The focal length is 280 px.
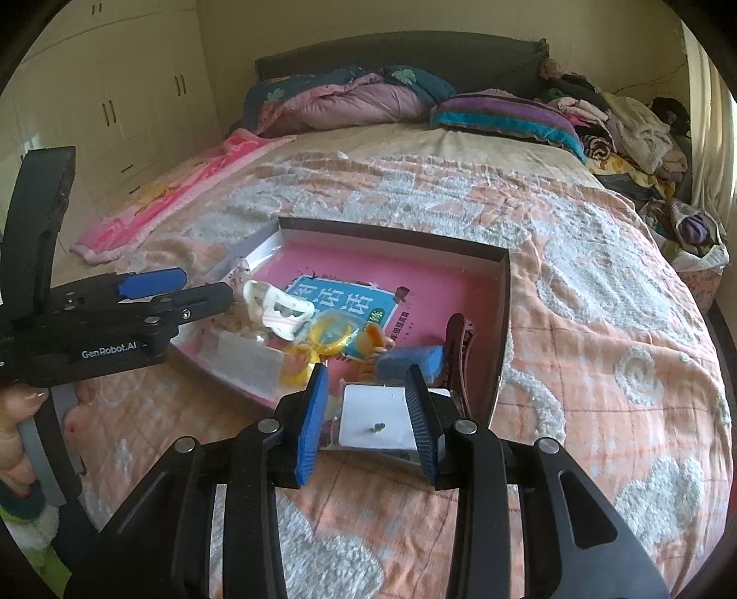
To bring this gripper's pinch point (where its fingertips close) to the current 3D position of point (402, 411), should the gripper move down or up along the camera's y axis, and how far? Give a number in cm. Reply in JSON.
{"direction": "down", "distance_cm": 2.3}

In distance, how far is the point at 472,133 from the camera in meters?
0.87

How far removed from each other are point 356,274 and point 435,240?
9.4cm

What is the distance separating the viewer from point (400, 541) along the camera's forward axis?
0.13 m

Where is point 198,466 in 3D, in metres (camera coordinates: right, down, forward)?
(-0.044, 0.042, 0.055)

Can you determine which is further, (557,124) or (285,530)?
(557,124)

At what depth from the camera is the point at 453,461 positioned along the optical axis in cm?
6.5

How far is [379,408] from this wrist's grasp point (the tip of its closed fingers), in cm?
3.0

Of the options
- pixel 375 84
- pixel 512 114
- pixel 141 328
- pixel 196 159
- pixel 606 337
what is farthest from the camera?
pixel 196 159

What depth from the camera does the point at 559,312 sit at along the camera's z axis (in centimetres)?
23.7

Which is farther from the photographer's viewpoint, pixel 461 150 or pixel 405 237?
pixel 461 150

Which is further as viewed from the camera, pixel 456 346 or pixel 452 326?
pixel 452 326

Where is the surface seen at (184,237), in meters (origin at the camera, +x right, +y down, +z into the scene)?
(-0.342, -0.121, 0.440)

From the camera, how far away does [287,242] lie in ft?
1.23

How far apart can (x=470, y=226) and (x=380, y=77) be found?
111.5 cm

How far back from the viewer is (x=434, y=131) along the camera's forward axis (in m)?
0.86

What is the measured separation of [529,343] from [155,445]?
0.34 m

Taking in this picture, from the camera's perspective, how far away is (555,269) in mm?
281

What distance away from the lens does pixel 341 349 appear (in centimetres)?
22.7

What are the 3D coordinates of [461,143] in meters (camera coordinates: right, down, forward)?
(0.293, -0.491, 0.743)

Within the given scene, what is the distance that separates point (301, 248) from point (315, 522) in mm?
314

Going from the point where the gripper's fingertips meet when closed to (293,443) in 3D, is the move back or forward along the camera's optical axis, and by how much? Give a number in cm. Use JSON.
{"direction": "back", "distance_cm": 5.9}

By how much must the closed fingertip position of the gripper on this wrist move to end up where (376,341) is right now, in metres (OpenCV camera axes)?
(0.006, -0.006, 0.089)

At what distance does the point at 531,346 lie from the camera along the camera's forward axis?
213 millimetres

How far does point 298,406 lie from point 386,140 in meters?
0.92

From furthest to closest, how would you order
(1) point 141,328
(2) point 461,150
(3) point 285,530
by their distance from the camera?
(2) point 461,150, (3) point 285,530, (1) point 141,328

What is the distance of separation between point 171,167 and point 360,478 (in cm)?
274.5
